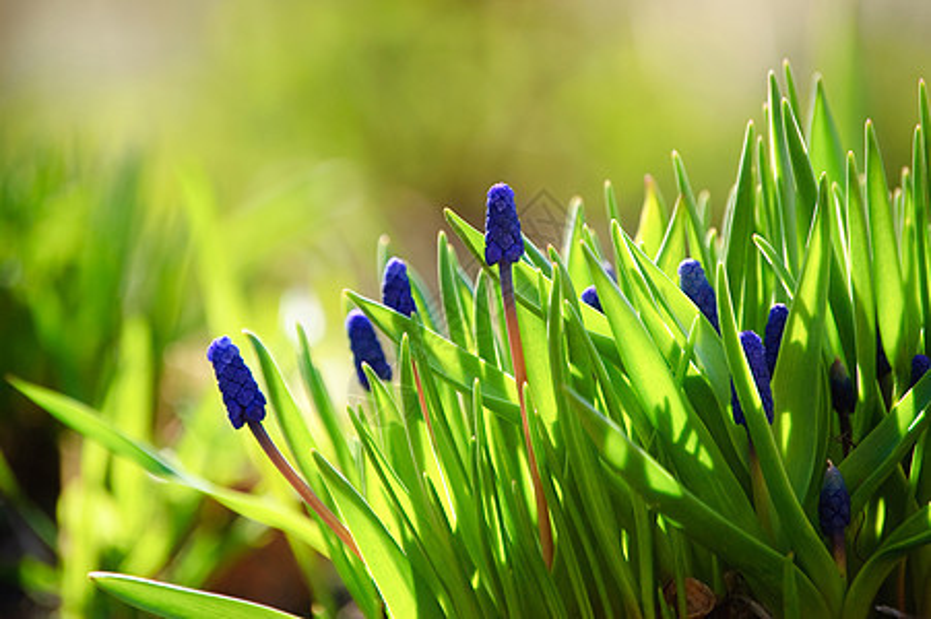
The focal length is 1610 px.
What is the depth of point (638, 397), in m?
0.473
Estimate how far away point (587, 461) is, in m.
0.465
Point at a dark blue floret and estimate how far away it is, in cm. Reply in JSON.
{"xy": [236, 382], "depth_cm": 49.4}
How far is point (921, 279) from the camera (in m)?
0.502
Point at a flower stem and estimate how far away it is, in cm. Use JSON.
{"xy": [523, 409], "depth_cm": 47.5}
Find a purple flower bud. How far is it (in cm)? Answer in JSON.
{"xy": [758, 376], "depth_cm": 46.1}
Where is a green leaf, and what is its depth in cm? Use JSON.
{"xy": [775, 461], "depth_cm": 45.1}
